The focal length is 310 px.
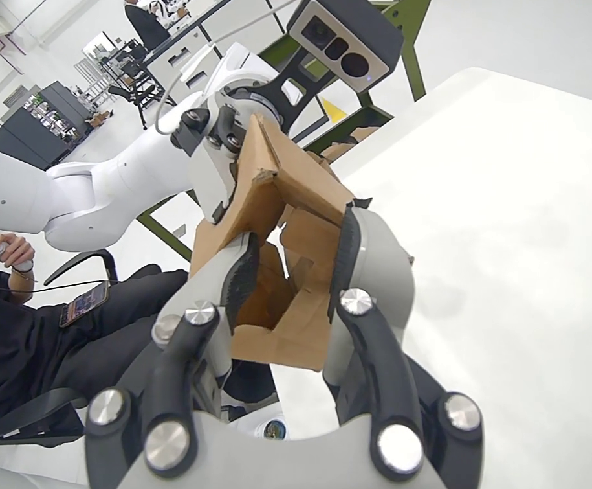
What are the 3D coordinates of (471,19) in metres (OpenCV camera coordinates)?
(1.208, -1.557, 2.038)

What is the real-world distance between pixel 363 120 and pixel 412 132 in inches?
17.09

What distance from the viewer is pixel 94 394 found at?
681 mm

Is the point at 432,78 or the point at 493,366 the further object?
the point at 432,78

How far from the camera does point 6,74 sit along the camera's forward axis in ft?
15.807

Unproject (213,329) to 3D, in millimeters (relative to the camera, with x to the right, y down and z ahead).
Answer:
(-23, 23, 82)

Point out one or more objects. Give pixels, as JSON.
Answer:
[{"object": "carton", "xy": [294, 306]}]

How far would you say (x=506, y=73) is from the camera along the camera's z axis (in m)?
1.553

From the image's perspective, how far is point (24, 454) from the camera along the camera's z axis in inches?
66.60

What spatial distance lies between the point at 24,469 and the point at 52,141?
3788 mm

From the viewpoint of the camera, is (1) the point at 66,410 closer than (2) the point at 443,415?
No

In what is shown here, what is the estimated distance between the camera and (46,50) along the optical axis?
4.977m

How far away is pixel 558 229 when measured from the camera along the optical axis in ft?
1.162

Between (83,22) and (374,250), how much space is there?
7.155m

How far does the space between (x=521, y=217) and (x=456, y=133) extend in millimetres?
208

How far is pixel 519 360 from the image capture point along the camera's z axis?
1.012ft

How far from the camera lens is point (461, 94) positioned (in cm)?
57.1

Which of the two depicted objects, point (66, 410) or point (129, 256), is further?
point (129, 256)
